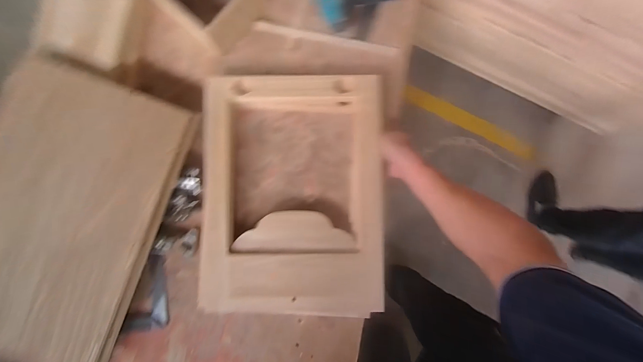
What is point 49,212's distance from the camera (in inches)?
21.62

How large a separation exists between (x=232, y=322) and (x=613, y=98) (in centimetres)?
159.7

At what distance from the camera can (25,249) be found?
538 millimetres

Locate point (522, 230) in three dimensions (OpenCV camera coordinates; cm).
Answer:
(26.3, 6.4, 36.1)

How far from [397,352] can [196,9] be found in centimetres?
100.7

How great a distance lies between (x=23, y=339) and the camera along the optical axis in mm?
539

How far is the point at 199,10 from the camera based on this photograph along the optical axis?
63.4 cm

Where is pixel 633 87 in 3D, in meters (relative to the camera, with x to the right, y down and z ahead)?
(1.153, -0.346, 1.022)

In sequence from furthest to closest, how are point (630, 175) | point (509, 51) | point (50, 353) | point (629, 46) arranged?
point (630, 175) > point (509, 51) > point (629, 46) > point (50, 353)

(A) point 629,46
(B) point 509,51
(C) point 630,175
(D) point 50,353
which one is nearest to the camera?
(D) point 50,353

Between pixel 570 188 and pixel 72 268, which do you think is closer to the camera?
pixel 72 268

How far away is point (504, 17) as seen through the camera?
95.3 cm

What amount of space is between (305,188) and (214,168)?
0.195 metres

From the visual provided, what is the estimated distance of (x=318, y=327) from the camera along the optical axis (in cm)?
59.5

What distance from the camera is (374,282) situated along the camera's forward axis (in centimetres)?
55.7

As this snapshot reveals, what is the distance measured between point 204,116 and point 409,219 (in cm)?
79.1

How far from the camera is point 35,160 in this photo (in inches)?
21.99

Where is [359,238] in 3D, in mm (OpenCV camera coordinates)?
(78, 116, 563)

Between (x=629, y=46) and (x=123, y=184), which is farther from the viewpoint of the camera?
(x=629, y=46)

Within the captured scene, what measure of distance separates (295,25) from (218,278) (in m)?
0.553

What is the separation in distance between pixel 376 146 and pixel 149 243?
50.5 centimetres

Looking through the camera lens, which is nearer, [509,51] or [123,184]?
[123,184]

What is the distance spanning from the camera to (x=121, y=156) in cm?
55.8
